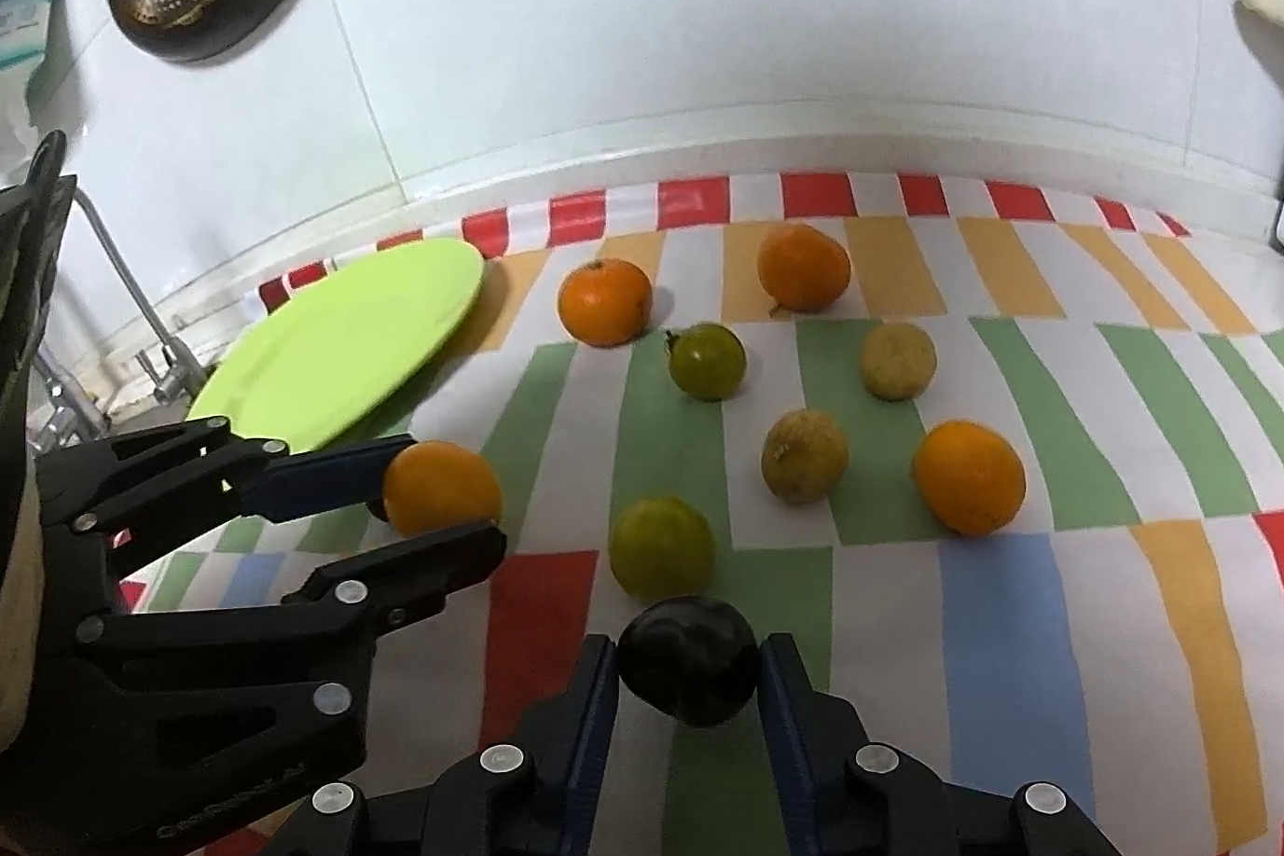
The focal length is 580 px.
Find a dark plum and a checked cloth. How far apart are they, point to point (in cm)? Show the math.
Dark plum: pixel (689, 671), depth ≈ 11.0 cm
Checked cloth: pixel (1006, 648), depth ≈ 13.3 cm
Offset across the image ≈ 8.5 cm
Depth offset = 13.3 - 11.0 = 2.3 cm
Distance = √(offset across the image² + depth offset²) = √(8.5² + 2.3²) = 8.8 cm
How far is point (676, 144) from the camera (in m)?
0.31
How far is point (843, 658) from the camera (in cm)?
14.0
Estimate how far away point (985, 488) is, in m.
0.14
